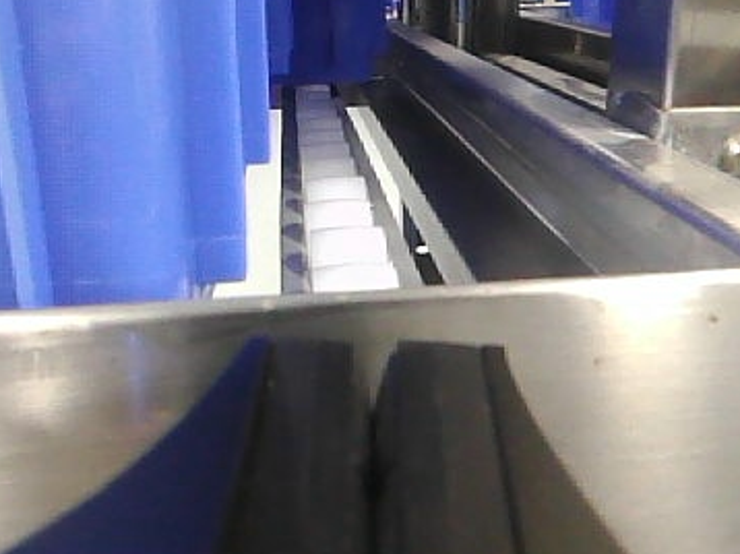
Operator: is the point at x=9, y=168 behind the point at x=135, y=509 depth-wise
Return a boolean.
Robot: true
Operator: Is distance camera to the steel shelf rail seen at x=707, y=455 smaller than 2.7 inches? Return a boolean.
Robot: false
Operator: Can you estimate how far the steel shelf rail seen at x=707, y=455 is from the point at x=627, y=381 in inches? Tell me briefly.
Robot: Straight line: 0.6 inches.
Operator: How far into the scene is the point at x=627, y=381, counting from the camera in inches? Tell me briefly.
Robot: The point at x=627, y=381 sits about 6.5 inches away.
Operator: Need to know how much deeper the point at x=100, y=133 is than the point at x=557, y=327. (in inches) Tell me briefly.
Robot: The gap is 1.4 inches.
